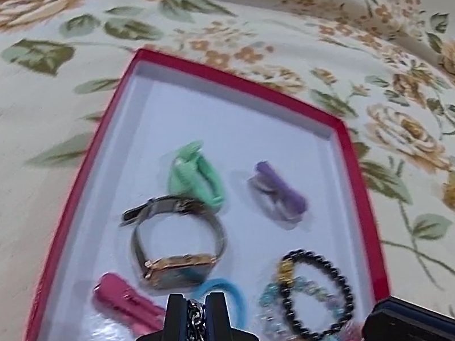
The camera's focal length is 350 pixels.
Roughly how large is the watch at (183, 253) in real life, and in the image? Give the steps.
Physical size ≈ 6.0 cm
Edges: (162, 197), (195, 285)
Apparent size = √((195 - 162)² + (285 - 197)²) = 94 px
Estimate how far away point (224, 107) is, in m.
0.310
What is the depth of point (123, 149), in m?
0.247
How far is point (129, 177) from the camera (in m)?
0.234
